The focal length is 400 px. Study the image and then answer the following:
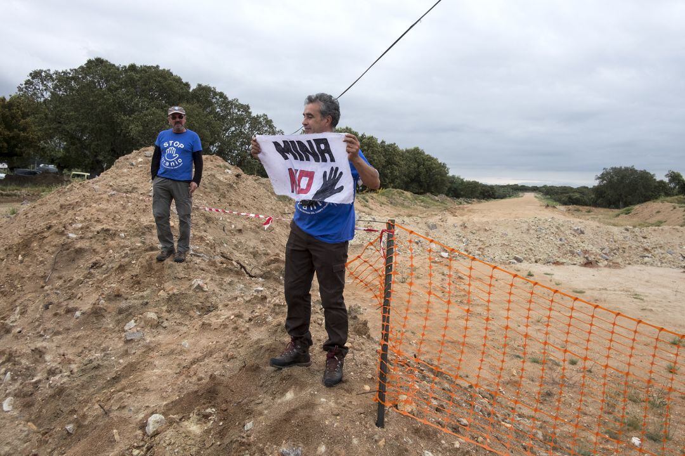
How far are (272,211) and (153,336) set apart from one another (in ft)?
20.8

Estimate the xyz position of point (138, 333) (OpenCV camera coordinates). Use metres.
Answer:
(-1.95, 1.01, 3.86)

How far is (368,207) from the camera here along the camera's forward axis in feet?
63.7

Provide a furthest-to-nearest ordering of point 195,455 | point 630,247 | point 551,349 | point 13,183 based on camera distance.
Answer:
1. point 13,183
2. point 630,247
3. point 551,349
4. point 195,455

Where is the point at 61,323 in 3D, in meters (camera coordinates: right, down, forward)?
(-2.91, 0.99, 4.18)

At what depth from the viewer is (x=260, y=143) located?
3260 millimetres

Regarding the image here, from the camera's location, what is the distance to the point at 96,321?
4.13 metres

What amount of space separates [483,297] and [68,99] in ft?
93.0

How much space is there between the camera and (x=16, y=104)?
22938 mm

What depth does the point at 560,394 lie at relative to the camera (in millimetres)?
3980

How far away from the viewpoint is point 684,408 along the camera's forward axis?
3.90 m

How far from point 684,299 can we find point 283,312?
8.79 meters

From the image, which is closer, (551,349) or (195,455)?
(195,455)

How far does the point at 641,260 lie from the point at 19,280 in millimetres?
15091

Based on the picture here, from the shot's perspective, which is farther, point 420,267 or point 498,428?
point 420,267

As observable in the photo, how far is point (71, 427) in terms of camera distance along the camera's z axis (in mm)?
2805

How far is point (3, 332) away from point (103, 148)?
2485cm

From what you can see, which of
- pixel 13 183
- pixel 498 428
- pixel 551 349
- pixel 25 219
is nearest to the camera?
pixel 498 428

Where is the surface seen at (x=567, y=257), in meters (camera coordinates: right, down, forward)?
(6.61, 0.85, 11.81)

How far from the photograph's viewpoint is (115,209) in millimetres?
6586

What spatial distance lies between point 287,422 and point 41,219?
6.82 m

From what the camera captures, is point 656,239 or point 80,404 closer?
point 80,404

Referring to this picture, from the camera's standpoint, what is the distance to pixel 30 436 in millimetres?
2867
